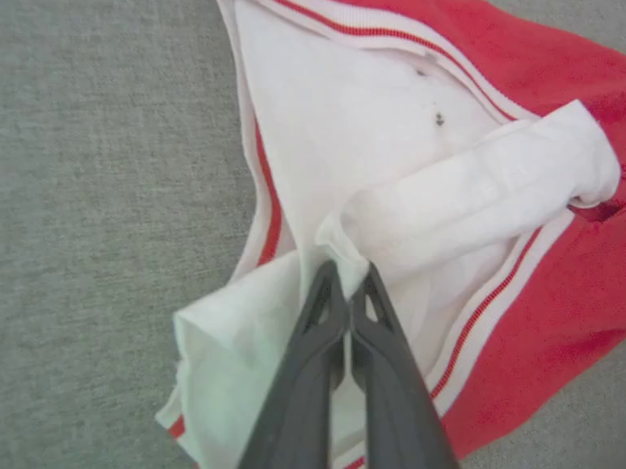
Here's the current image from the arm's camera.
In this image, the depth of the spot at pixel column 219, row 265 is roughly 122 mm.
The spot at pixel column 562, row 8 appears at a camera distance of 194 mm.
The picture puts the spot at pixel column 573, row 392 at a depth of 161 mm.
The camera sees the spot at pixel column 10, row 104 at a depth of 116 mm.
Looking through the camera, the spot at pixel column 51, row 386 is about 107 mm away.
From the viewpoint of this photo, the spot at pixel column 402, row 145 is 138 mm away.
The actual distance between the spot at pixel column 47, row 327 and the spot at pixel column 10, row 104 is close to 62 mm.
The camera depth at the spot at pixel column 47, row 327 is 109 mm.
